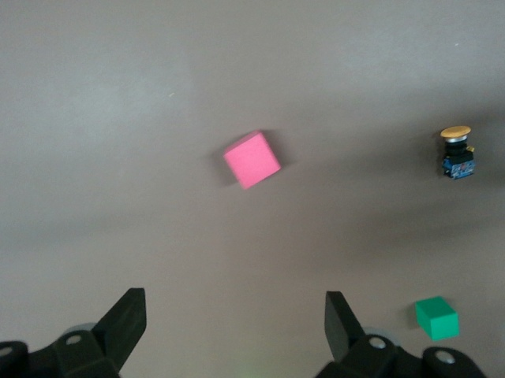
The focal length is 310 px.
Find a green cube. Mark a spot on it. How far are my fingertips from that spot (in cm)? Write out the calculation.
Where the fingertips would meet: pixel (235, 307), depth ≈ 16.4 cm
Green cube: pixel (437, 318), depth ≈ 53.6 cm
Forward = object depth - fingertip depth = 53.6 - 16.4 = 37.2 cm
Right of the fingertips ≈ 33.3 cm
Down from the fingertips ≈ 16.1 cm
Distance = √(forward² + right² + down²) = √(37.2² + 33.3² + 16.1²) = 52.5 cm
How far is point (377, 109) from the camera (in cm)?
47.6
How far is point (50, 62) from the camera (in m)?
0.43
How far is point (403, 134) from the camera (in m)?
0.49
